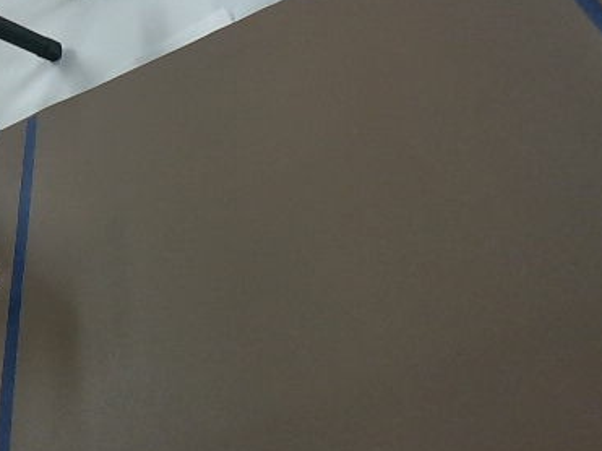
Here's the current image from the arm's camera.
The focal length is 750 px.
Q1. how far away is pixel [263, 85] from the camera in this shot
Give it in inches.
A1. roughly 20.2 inches

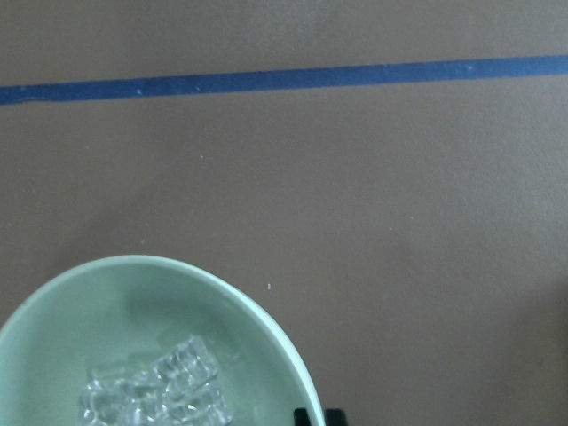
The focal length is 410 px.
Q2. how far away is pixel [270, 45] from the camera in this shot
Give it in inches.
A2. roughly 8.3 inches

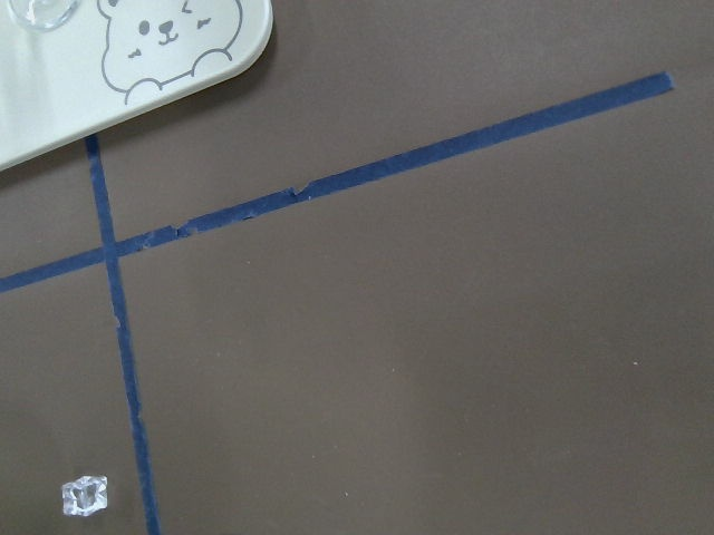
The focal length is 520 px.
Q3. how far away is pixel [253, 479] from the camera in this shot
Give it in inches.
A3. roughly 11.5 inches

